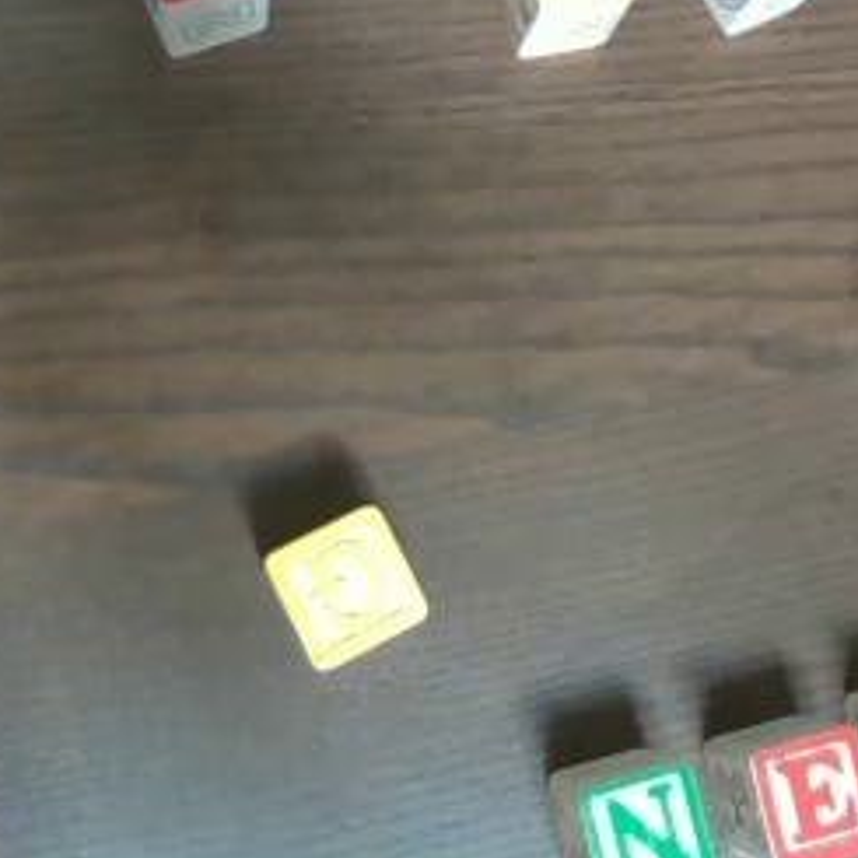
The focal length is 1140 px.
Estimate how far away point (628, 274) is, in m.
0.332
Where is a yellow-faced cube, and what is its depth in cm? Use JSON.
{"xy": [348, 593], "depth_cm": 27.1}
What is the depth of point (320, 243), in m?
0.319
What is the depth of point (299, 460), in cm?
30.6
